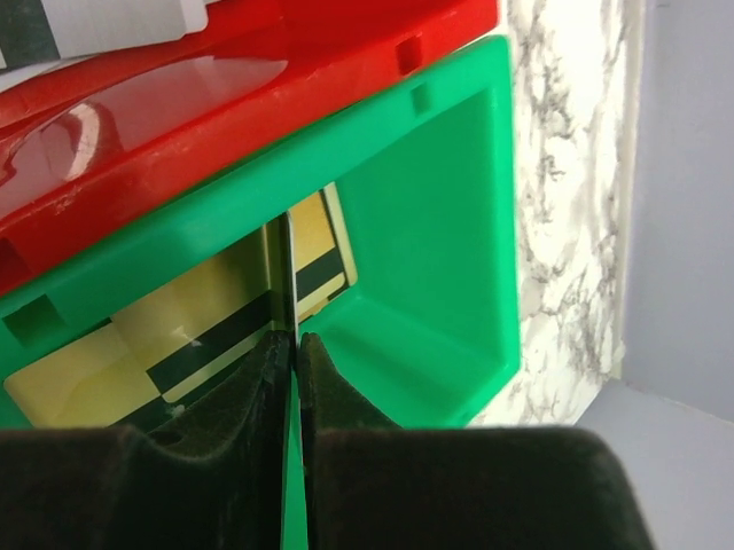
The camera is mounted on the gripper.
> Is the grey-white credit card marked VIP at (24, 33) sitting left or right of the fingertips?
Left.
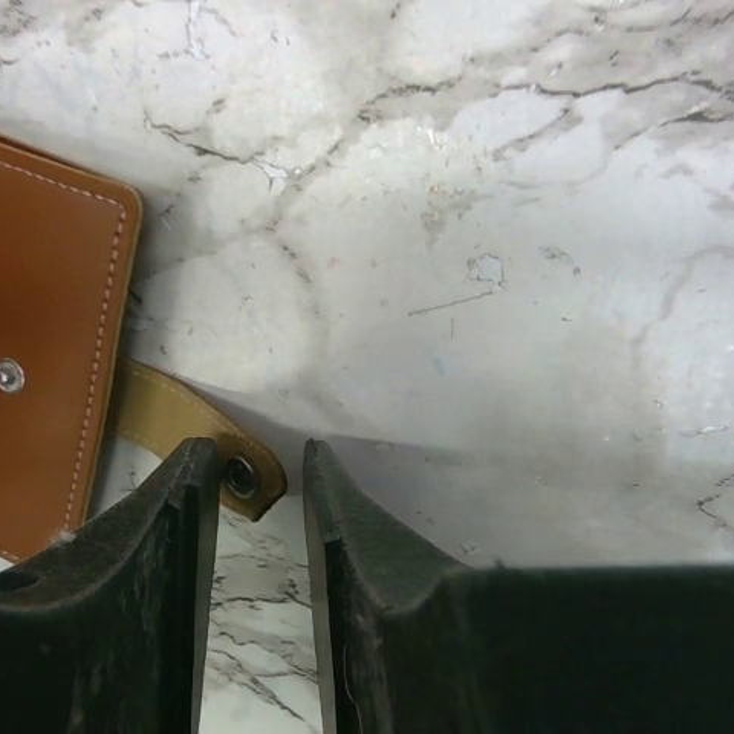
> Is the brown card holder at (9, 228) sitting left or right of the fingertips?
Left.
